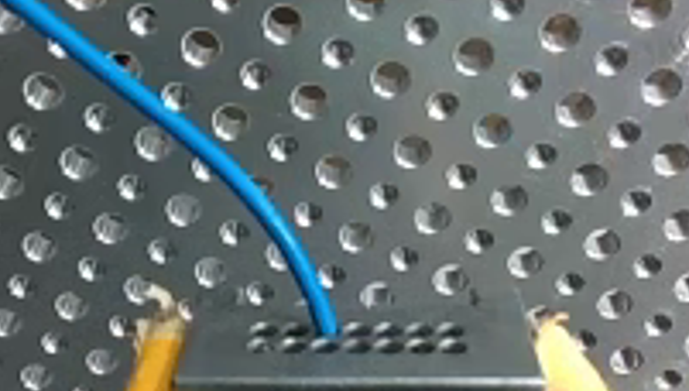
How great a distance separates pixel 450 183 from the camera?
0.258m

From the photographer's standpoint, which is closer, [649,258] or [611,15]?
[611,15]

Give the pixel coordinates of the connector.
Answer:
(358, 378)

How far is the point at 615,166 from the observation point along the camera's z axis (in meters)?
0.254

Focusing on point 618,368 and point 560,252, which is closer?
point 560,252

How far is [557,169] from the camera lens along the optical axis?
25.5cm

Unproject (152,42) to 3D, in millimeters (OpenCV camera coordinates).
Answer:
(-44, -35, 239)

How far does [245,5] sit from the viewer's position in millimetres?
234

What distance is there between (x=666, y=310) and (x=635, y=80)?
0.070 m

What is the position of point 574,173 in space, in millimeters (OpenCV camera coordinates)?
(57, -5, 256)

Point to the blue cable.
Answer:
(56, 25)

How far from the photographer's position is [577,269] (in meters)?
0.270

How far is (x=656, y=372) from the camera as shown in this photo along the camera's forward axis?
287 millimetres

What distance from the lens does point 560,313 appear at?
27.8cm

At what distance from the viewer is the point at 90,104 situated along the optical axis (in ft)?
0.810

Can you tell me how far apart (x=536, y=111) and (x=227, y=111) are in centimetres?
7.5

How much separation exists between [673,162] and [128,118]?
0.134 metres

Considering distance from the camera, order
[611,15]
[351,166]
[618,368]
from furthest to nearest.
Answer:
[618,368]
[351,166]
[611,15]
